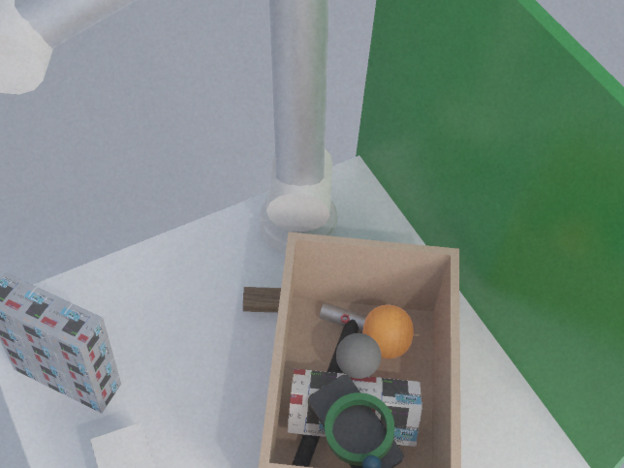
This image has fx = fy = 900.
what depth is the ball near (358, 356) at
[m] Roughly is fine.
About 1.3 m
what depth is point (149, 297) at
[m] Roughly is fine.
About 1.5 m
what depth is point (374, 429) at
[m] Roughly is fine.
About 1.3 m
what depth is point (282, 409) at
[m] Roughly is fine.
About 1.4 m
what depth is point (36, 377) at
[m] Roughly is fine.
About 1.4 m
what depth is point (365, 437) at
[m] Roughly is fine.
About 1.3 m
